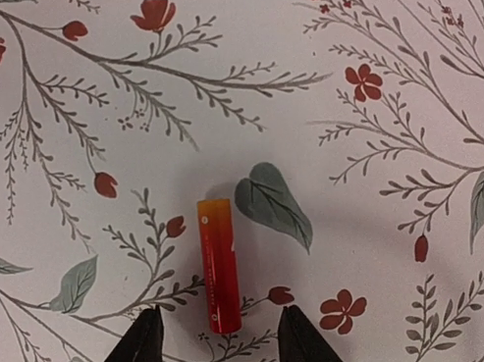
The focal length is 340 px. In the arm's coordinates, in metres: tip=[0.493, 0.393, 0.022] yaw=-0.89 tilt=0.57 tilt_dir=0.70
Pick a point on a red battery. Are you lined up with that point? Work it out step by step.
Red battery: pixel (215, 211)
Spot straight below the gripper: (219, 318)
Offset right in the picture ≈ 0.000 m
Offset up in the picture ≈ 0.035 m
Picture right, in the arm's axes = (cos(yaw), sin(yaw)) = (cos(-0.89), sin(-0.89)) = (0.629, -0.777)
Picture up, in the arm's axes = (-sin(yaw), cos(yaw)) = (0.777, 0.629)
Move = offset right × picture right + offset up × picture up = 0.000 × (0.629, -0.777) + 0.035 × (0.777, 0.629) = (0.027, 0.022) m
New position = tip + move = (0.493, 0.393) + (0.027, 0.022) = (0.520, 0.415) m
Distance to move = √(0.027² + 0.022²) = 0.035 m
Lined up (within 0.02 m)? 0.035 ≥ 0.02, so no
